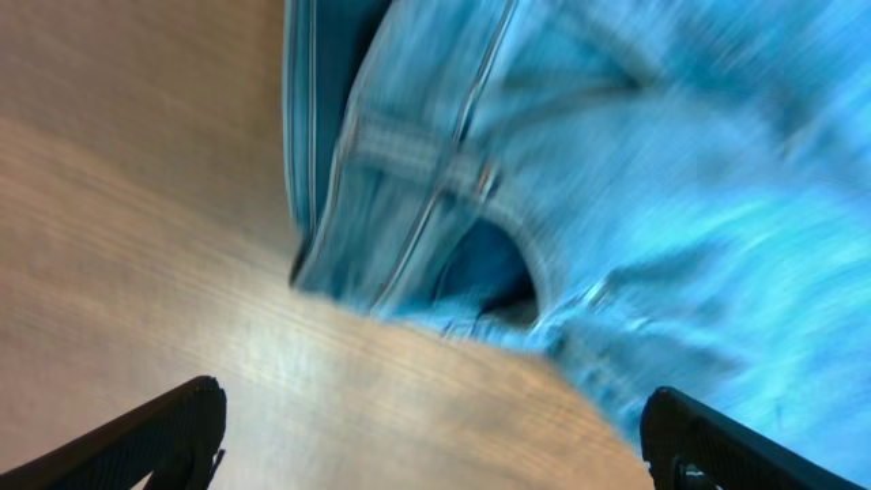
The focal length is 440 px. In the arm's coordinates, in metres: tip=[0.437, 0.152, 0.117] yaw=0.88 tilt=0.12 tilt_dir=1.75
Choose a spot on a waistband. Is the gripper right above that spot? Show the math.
Waistband: at (408, 150)
Going straight down, the gripper lands at: (415, 228)
Error right in the image ≈ -0.002 m
Error up in the image ≈ 0.036 m
Image right, in the arm's axes = (cos(yaw), sin(yaw)) = (cos(0.88), sin(0.88)) = (0.637, 0.771)
Image up, in the arm's axes = (-sin(yaw), cos(yaw)) = (-0.771, 0.637)
Move = error right * image right + error up * image up = -0.002 * (0.637, 0.771) + 0.036 * (-0.771, 0.637) = (-0.029, 0.021) m
New position = tip + move = (0.437, 0.152) + (-0.029, 0.021) = (0.408, 0.173) m
Length of the move = sqrt((-0.029)^2 + 0.021^2) = 0.036 m
Lined up (within 0.02 m)? 0.036 >= 0.02, so no
